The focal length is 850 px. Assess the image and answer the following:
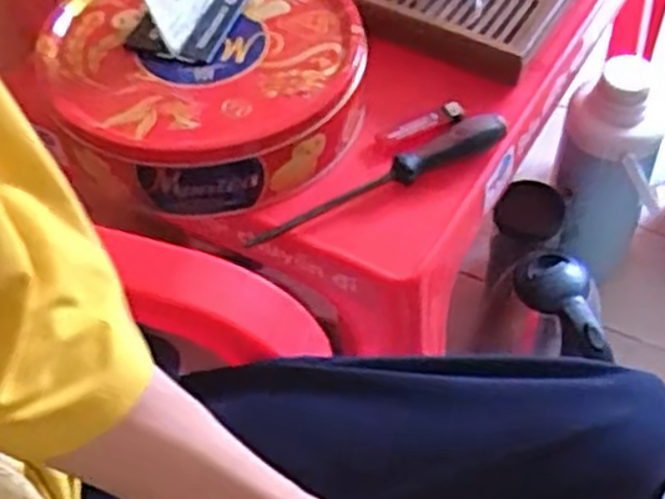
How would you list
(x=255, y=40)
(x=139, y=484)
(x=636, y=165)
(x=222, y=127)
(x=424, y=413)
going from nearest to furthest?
(x=139, y=484)
(x=424, y=413)
(x=222, y=127)
(x=255, y=40)
(x=636, y=165)

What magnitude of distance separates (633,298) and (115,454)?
100.7 cm

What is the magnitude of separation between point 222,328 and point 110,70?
289mm

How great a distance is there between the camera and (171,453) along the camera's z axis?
0.415 metres

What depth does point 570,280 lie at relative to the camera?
100.5cm

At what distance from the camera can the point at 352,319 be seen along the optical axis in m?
0.723

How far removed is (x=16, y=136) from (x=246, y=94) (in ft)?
1.094

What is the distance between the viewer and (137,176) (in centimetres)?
67.9

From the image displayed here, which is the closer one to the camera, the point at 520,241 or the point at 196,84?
the point at 196,84

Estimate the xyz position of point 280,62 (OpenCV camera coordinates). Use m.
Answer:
(-0.042, -0.154, 0.712)

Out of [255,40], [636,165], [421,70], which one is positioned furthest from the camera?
[636,165]

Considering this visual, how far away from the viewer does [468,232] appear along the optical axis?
74.7cm

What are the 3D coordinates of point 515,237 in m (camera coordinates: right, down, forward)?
(0.243, -0.016, 1.107)

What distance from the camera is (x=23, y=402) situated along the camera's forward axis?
37.3 cm

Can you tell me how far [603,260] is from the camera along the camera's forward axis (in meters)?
1.184

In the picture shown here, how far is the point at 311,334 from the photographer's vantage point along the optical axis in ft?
1.790

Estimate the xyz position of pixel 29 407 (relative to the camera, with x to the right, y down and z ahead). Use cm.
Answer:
(-12.8, 6.7, 37.4)

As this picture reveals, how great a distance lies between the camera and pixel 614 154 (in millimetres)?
1016

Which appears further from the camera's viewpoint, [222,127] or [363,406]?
[222,127]

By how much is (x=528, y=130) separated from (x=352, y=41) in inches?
7.08

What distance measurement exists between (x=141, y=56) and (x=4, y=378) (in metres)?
0.414

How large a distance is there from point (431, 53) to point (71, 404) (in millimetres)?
529
